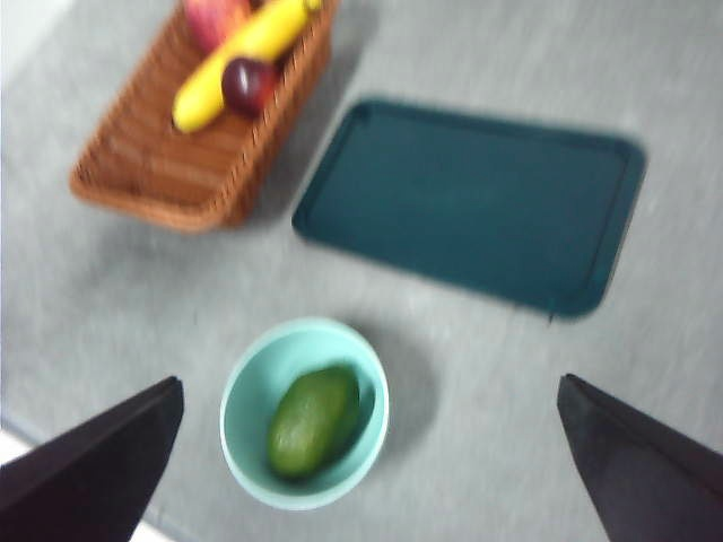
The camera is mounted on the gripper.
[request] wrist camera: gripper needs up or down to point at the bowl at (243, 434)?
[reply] Down.
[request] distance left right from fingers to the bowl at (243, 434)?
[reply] Left 9.0 centimetres.
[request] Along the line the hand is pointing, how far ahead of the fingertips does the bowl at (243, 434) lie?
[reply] 18.9 centimetres.
